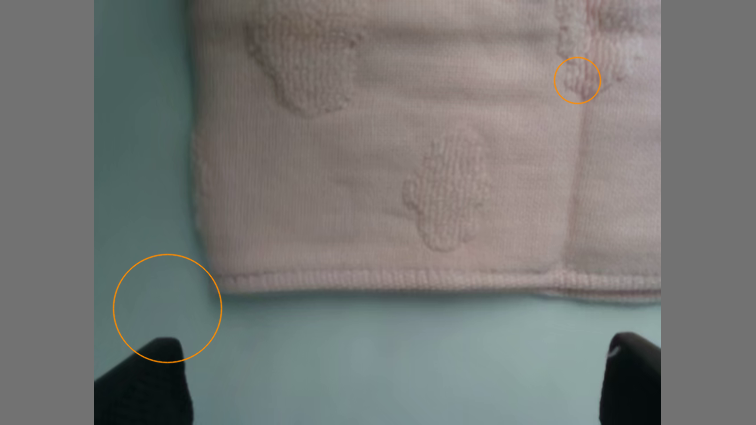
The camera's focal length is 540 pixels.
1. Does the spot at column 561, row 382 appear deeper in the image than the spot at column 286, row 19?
yes
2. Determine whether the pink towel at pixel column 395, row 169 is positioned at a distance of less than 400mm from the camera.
yes
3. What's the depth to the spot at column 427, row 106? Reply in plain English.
About 161mm from the camera.
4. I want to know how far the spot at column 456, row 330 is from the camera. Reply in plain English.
The depth is 182mm.
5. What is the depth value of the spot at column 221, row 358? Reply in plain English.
Roughly 184mm from the viewpoint.
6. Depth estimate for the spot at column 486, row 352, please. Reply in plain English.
About 184mm.
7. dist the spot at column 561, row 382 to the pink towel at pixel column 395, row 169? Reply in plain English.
My estimate is 94mm.
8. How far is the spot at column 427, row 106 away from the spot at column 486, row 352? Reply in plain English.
85mm or so.
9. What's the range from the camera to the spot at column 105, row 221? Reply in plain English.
Depth: 173mm.
